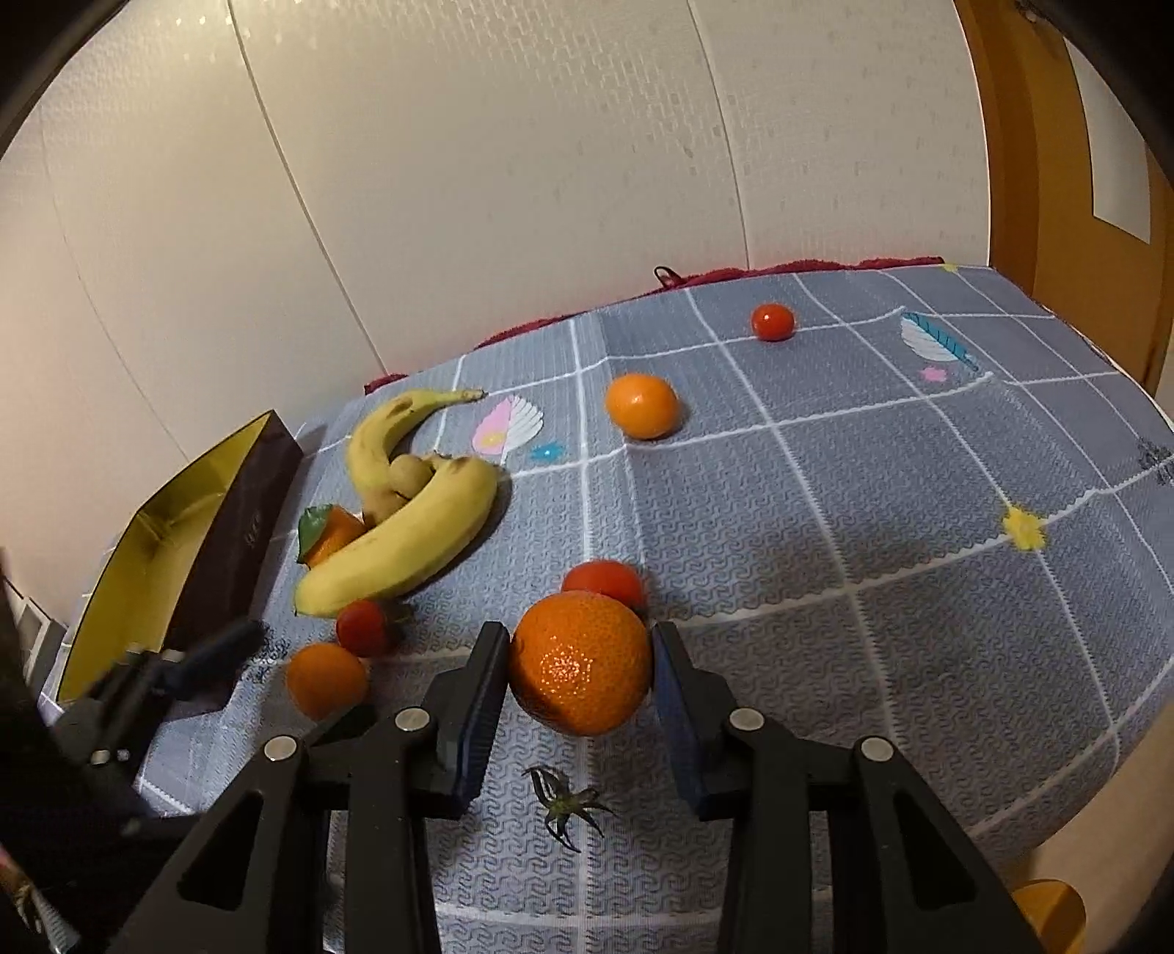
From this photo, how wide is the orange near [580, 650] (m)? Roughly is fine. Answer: Around 0.04 m across.
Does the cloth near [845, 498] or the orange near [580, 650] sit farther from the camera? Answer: I'd go with the cloth.
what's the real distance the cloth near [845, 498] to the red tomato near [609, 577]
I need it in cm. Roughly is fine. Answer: Approximately 11 cm.
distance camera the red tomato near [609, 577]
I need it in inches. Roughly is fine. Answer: I'd say 6 in.
